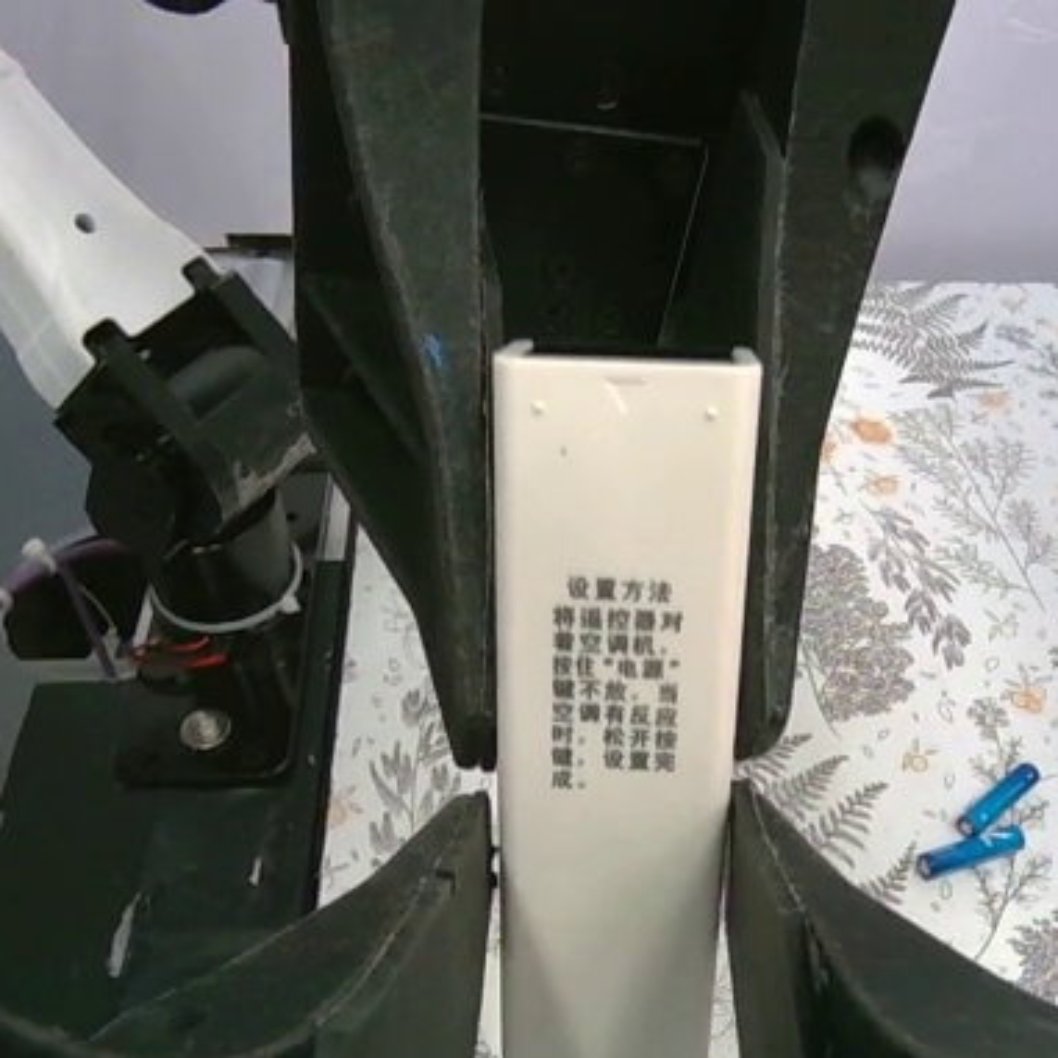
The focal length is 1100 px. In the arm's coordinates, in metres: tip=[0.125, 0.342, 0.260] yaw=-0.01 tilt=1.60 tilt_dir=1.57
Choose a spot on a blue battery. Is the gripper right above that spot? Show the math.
Blue battery: at (1023, 776)
Where the gripper would land: (610, 818)
Gap right in the image ~ 0.175 m
Gap up in the image ~ 0.181 m
Image right, in the arm's axes = (cos(yaw), sin(yaw)) = (cos(-0.01), sin(-0.01)) = (1.000, -0.010)
Image up, in the arm's axes = (-sin(yaw), cos(yaw)) = (0.010, 1.000)
Move = gap right * image right + gap up * image up = 0.175 * (1.000, -0.010) + 0.181 * (0.010, 1.000) = (0.177, 0.179) m
Goal = tip + move = (0.125, 0.342) + (0.177, 0.179) = (0.302, 0.521) m
Distance to move = sqrt(0.177**2 + 0.179**2) = 0.252 m
Lined up (within 0.02 m)? 0.252 >= 0.02, so no
